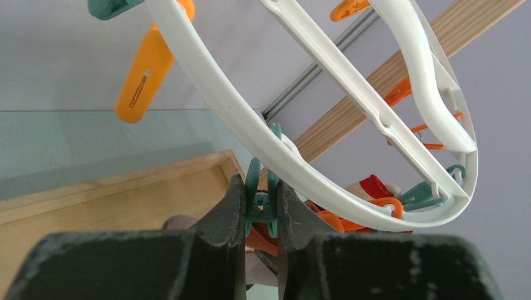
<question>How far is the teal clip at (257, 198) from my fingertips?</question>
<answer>Roughly 4.2 cm</answer>
